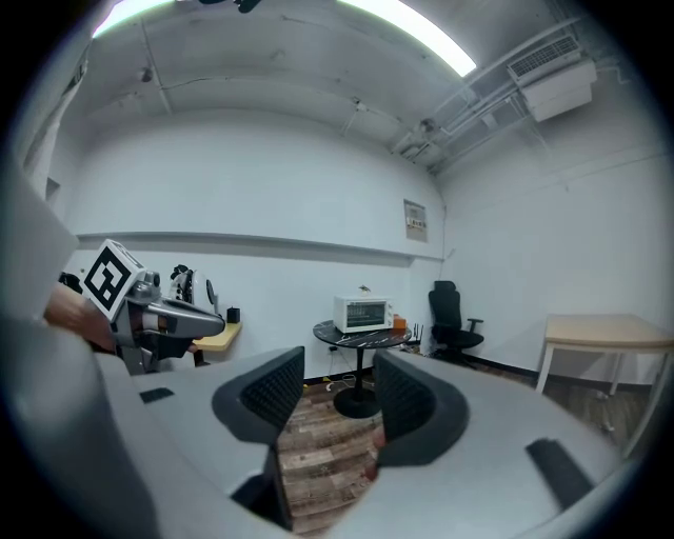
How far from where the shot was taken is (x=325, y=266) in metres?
1.610

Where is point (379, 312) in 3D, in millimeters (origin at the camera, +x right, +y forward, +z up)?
(302, 1180, -314)

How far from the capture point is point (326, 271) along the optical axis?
1612 mm

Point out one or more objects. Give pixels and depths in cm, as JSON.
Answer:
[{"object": "toaster oven", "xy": [364, 314], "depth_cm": 113.8}]

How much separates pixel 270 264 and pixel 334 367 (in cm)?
126.0

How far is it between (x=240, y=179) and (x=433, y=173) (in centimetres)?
286.8

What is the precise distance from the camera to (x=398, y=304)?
1934 mm

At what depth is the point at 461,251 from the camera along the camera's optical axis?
1.957 m

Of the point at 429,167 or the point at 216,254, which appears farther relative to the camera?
the point at 429,167

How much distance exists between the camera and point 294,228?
1368 mm

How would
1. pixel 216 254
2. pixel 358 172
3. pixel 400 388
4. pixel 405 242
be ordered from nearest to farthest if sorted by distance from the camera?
pixel 400 388 → pixel 216 254 → pixel 358 172 → pixel 405 242

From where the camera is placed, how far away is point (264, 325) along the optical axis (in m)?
1.344

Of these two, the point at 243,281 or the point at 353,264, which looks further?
the point at 353,264

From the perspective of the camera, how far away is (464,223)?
190.2 centimetres

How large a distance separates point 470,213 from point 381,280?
1.645 metres

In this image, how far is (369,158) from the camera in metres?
1.764

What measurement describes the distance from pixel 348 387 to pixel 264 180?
220.1cm

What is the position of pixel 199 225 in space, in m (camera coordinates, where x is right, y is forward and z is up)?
(-1.191, 1.058, 0.386)
